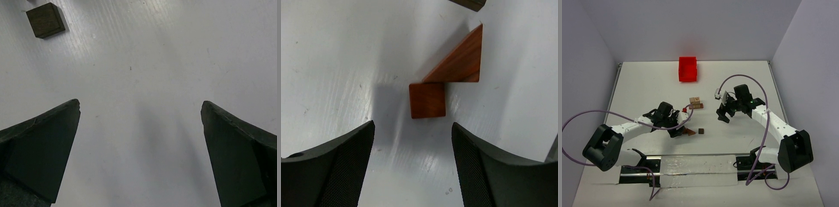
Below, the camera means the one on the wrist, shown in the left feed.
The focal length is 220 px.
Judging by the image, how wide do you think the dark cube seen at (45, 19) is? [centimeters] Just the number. 3.3
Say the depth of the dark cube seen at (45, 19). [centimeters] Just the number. 23.3
